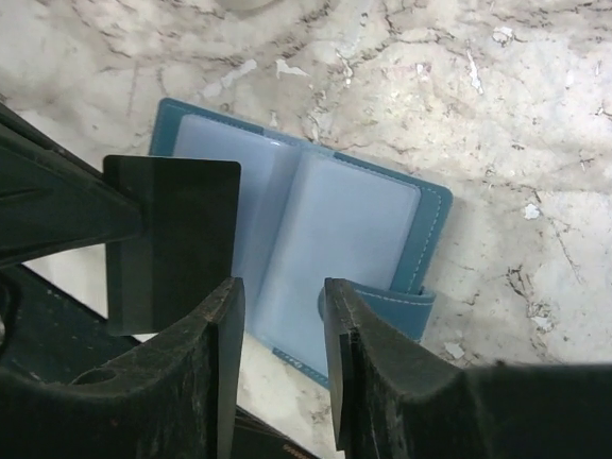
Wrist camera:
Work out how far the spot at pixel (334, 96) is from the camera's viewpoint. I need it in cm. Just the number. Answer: 21.7
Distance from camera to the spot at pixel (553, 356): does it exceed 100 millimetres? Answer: Yes
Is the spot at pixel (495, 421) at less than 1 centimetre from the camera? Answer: No
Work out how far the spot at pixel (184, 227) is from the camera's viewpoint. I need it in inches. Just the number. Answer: 7.5
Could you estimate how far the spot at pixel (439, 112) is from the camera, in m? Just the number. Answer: 0.199
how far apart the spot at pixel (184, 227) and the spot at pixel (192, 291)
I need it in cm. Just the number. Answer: 2.9
